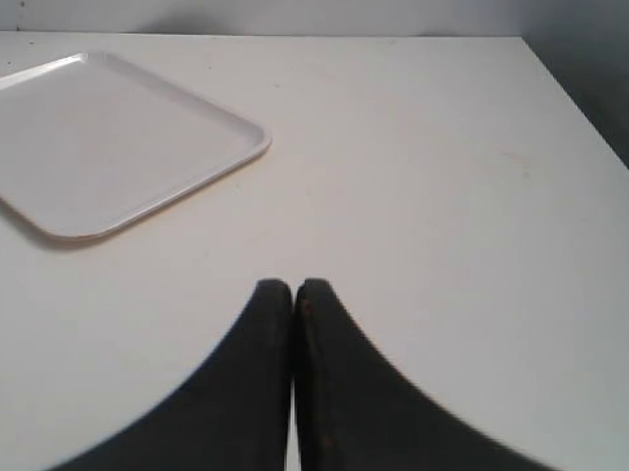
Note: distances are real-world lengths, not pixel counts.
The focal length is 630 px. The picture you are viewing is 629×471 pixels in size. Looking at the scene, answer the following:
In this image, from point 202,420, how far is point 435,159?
45.9 centimetres

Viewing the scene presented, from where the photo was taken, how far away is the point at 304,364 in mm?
96

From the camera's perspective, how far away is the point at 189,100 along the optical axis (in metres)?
0.566

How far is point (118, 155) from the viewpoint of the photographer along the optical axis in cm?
49.1

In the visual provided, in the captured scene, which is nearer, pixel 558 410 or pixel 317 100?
pixel 558 410

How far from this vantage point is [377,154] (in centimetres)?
51.3

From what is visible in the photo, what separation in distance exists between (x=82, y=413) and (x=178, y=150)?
0.243 meters

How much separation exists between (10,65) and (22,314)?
0.368 metres

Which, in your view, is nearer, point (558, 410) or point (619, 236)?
point (558, 410)

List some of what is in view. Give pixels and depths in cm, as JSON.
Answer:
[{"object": "tray", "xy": [84, 141], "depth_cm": 50.4}]

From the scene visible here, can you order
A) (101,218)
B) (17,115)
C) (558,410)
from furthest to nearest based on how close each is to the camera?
(17,115), (101,218), (558,410)

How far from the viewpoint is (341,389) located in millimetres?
80

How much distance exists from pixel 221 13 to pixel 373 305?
45.2 centimetres

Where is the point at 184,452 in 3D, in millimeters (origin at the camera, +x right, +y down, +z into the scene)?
(-13, 21, 63)

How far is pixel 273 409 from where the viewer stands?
0.245ft

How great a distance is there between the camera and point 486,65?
662 millimetres

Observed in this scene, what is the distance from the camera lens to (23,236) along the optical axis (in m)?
0.410

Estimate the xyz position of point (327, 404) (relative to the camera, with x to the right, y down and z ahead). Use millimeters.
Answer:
(1, 19, 76)
